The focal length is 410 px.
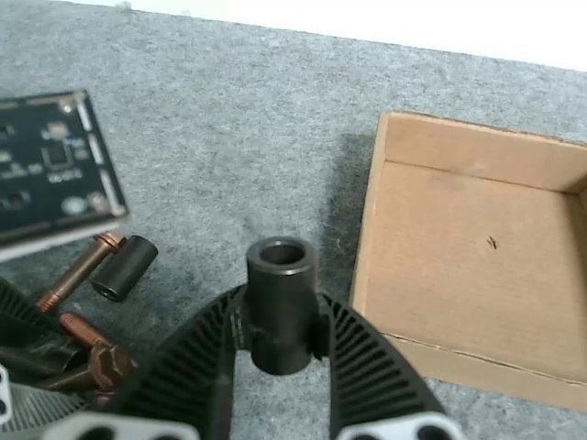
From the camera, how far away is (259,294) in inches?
4.12

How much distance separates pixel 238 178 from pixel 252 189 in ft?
0.046

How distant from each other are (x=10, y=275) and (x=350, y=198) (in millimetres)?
198

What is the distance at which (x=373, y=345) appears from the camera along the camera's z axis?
0.326ft

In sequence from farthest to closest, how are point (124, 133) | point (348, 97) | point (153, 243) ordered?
point (348, 97) > point (124, 133) > point (153, 243)

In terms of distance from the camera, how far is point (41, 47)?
1.177ft

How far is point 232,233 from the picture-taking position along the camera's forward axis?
246mm

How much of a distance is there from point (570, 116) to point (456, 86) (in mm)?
94

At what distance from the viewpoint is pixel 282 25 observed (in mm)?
399

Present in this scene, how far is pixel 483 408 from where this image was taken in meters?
0.191

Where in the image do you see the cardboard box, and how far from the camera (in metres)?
(477, 151), 0.270 metres

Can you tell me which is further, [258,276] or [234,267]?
[234,267]

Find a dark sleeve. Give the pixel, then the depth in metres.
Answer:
(280, 275), 0.100 metres

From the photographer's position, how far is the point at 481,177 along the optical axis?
11.18 inches

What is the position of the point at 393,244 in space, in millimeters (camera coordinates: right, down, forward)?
(53, 14, 247)

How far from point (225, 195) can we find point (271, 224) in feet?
0.123

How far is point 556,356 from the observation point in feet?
0.684

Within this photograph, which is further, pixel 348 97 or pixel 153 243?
pixel 348 97

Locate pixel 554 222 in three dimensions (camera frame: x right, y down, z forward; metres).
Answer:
(0.159, 0.001, 0.264)
